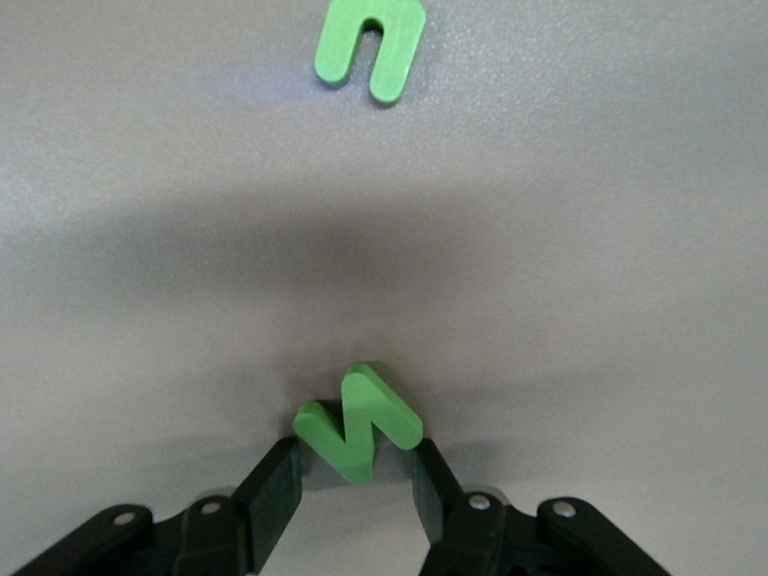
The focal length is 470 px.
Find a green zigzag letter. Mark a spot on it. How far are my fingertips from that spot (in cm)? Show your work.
Where the fingertips would meet: at (356, 458), depth ~ 16.4 cm
Green zigzag letter: at (358, 426), depth ~ 14.2 cm
Forward = object depth - fingertip depth = 14.2 - 16.4 = -2.2 cm
Right of the fingertips ~ 0.2 cm
Down from the fingertips ~ -1.8 cm
Total distance = sqrt(forward**2 + right**2 + down**2) = sqrt((-2.2)**2 + 0.2**2 + (-1.8)**2) = 2.8 cm
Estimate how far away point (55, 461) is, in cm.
15.4
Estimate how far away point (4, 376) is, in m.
0.146
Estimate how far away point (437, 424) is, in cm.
14.9
